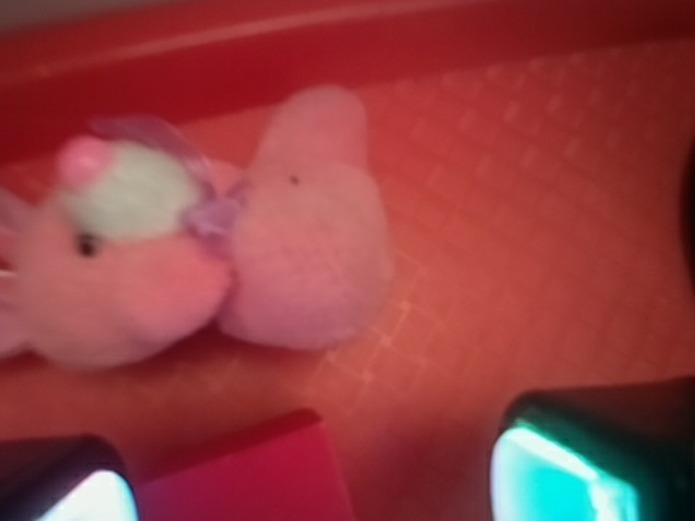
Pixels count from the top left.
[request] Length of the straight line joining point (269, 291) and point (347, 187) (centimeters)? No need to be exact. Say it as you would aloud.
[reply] Two centimetres
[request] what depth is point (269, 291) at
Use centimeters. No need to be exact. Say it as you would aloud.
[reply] Seven centimetres
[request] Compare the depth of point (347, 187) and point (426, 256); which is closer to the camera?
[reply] Point (347, 187)
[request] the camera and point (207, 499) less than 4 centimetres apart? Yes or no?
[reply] No
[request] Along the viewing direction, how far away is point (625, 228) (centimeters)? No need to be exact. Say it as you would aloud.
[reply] Eleven centimetres
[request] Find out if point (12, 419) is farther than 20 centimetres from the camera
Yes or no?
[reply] No
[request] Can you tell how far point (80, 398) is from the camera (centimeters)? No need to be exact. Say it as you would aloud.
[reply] Nine centimetres
